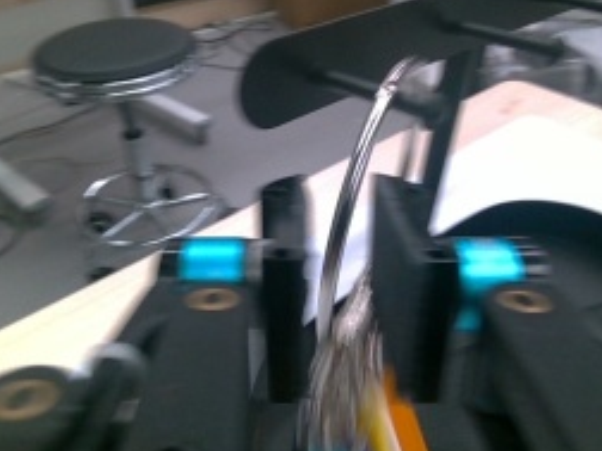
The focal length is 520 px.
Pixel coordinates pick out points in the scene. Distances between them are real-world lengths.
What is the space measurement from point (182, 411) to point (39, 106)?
214.0 cm

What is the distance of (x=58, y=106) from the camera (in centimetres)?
190.7

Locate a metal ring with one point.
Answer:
(359, 170)

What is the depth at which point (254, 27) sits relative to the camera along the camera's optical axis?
256.1 centimetres

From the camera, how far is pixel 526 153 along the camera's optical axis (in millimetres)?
464

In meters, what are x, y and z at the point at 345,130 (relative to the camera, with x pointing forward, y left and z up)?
(1.772, -0.150, 0.327)

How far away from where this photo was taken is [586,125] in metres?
0.528

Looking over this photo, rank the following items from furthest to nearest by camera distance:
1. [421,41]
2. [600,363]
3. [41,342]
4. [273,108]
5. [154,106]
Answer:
[154,106] > [41,342] > [421,41] > [273,108] > [600,363]

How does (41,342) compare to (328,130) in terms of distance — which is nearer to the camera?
(41,342)

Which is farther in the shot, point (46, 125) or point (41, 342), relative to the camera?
point (46, 125)

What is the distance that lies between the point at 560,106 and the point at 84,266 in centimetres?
109.4

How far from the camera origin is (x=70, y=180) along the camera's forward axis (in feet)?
5.060

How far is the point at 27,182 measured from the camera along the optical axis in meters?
1.413

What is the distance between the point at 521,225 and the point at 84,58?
2.755 ft

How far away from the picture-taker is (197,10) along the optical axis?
2.514 m

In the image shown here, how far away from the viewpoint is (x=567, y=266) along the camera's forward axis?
354mm

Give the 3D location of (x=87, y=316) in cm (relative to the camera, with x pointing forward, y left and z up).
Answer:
(32.7, 13.6, -5.7)
